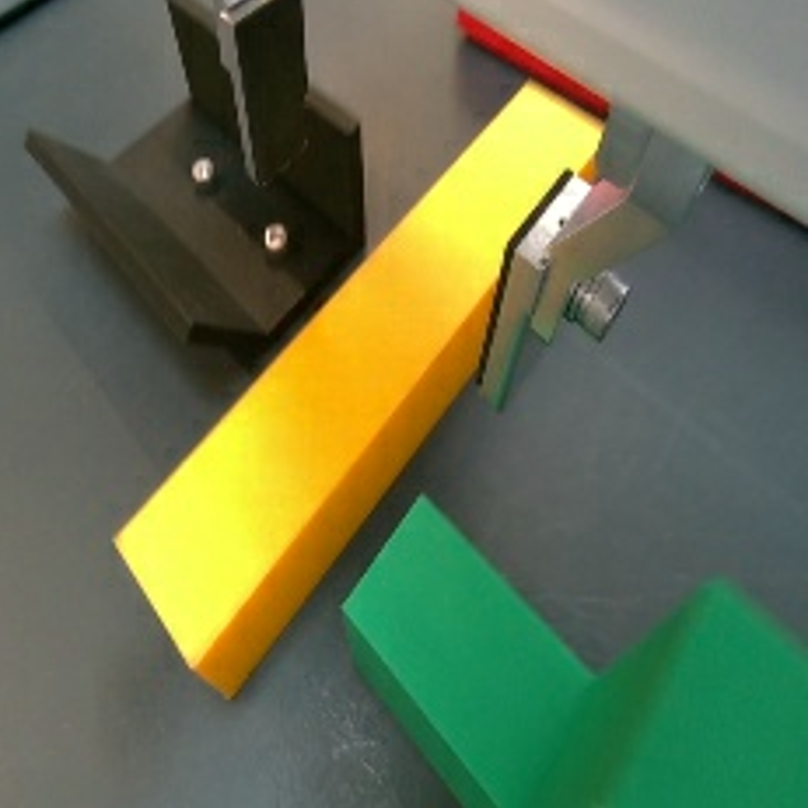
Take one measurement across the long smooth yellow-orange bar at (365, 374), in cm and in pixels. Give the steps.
Actual size ≈ 5.3 cm
Edge pixels: (304, 329), (433, 425)
Size in pixels = √((433 - 304)² + (425 - 329)²) = 161 px
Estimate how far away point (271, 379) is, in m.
0.170
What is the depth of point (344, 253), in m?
0.233
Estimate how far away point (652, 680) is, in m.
0.074
